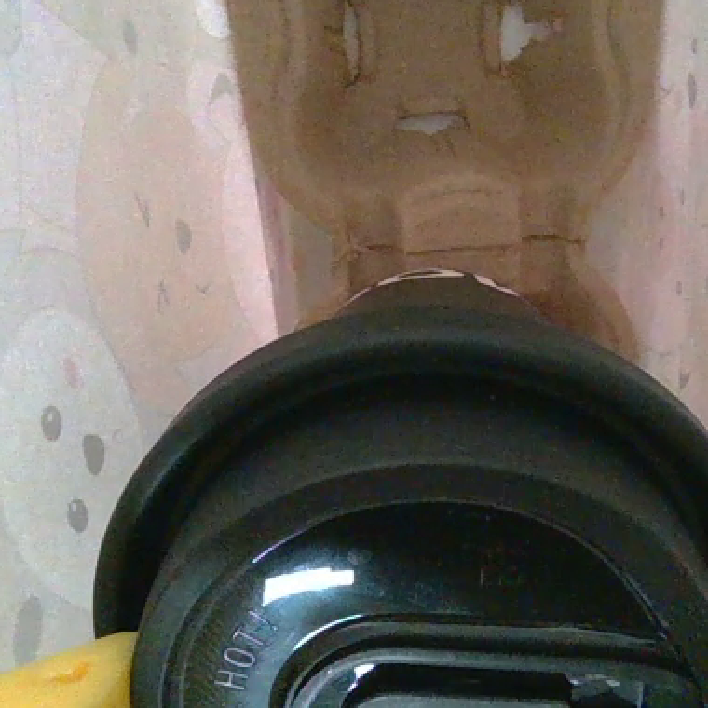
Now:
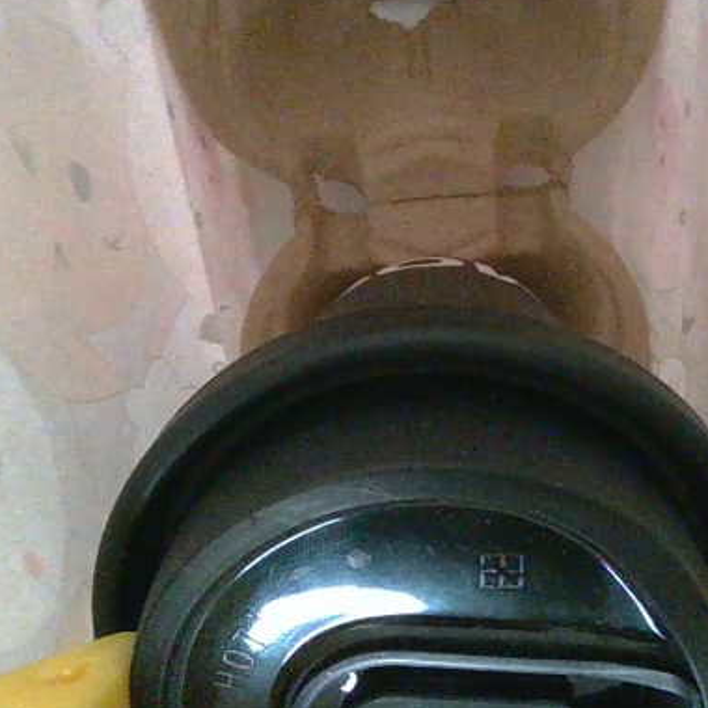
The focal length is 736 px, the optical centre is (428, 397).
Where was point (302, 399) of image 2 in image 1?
moved
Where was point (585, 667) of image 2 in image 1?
moved
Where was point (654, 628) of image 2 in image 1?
moved
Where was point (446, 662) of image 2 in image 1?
moved
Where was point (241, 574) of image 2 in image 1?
moved
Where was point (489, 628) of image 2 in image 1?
moved
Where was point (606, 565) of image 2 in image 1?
moved
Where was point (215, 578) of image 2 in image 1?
moved
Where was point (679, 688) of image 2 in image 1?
moved
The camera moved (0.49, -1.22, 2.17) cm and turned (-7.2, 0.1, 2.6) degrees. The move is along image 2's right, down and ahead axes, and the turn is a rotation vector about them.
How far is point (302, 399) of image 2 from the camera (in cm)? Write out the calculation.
Same point in image 1: it moved, so can't triangulate
Depth by eye: about 8.4 cm
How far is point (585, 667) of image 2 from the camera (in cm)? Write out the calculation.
Same point in image 1: it moved, so can't triangulate
Depth by eye: about 7.4 cm
